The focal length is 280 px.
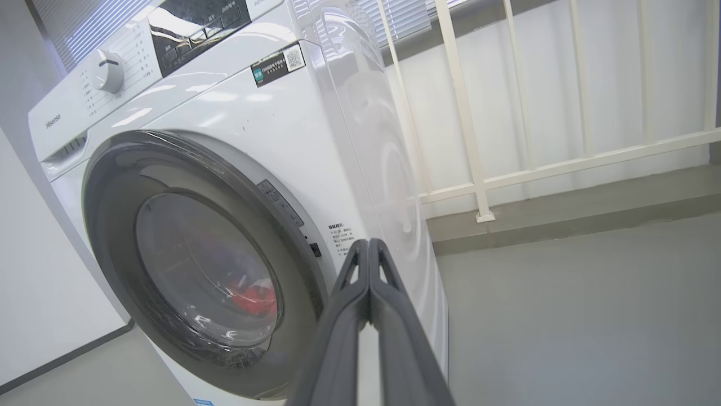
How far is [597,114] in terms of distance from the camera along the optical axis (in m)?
0.998

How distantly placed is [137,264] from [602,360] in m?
0.967

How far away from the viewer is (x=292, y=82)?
0.300 meters

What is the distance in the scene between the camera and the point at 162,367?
1.095m

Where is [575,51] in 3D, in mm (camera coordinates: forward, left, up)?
(952, -773, 624)

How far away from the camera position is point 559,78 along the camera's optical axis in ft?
3.291

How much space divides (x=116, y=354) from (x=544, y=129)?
2212 millimetres

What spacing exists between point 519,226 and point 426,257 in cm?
61.8

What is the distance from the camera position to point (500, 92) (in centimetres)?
108.8

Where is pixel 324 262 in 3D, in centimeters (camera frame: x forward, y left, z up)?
(40.2, 5.1, -5.3)

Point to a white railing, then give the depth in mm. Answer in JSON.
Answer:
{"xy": [468, 140], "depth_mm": 1140}

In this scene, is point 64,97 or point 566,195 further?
point 566,195

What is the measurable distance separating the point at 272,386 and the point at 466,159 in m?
1.132

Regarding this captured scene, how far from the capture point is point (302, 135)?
1.055ft

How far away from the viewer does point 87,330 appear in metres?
1.476

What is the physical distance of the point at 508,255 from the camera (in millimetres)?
1046

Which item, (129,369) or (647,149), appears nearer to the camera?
(647,149)

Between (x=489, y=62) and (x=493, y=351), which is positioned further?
(x=489, y=62)
